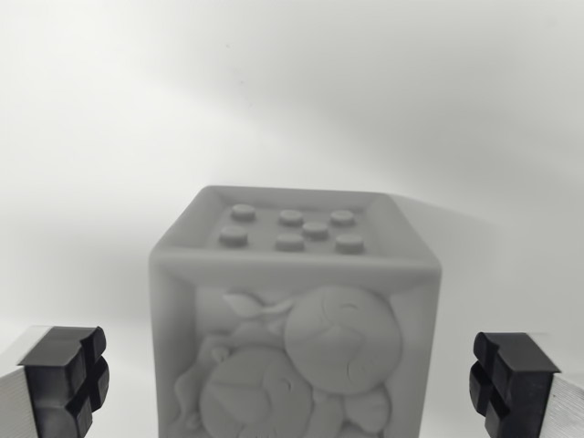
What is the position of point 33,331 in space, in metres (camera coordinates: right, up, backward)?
(-0.057, -0.024, -0.099)

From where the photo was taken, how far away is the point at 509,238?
0.136 metres

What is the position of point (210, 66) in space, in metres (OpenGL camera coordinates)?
(-0.024, 0.041, -0.123)

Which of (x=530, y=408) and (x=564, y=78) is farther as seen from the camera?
(x=564, y=78)

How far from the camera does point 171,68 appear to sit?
4.88 inches

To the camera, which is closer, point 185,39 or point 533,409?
point 533,409

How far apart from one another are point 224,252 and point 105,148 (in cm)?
6.5

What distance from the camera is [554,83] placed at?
123 millimetres

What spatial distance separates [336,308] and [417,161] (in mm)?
59

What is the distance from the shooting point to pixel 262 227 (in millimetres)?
110

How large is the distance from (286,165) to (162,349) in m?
0.061

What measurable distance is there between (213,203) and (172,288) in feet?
0.132

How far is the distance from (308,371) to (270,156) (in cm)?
6.2

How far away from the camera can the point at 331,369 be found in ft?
0.304

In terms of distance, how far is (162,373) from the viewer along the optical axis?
9.3cm

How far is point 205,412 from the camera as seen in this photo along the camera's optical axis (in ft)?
0.313

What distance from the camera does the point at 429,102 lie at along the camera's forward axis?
4.92 inches

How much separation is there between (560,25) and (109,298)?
0.148 meters

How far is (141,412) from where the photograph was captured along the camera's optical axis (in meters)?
0.155

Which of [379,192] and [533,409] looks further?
[379,192]

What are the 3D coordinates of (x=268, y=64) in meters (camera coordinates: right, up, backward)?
(-0.008, 0.041, -0.123)
